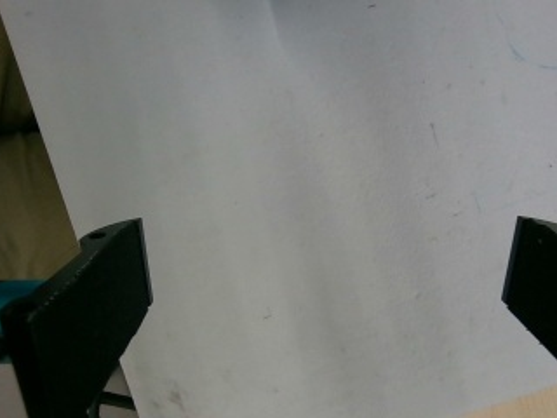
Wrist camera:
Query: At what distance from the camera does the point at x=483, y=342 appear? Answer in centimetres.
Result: ~24.1 centimetres
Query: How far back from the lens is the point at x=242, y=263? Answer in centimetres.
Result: ~24.1 centimetres
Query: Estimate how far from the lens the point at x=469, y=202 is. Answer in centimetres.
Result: ~23.9 centimetres
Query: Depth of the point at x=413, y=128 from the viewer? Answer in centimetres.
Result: ~23.9 centimetres
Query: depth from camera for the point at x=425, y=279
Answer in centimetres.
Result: ~24.0 centimetres
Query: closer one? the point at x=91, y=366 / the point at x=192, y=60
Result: The point at x=91, y=366
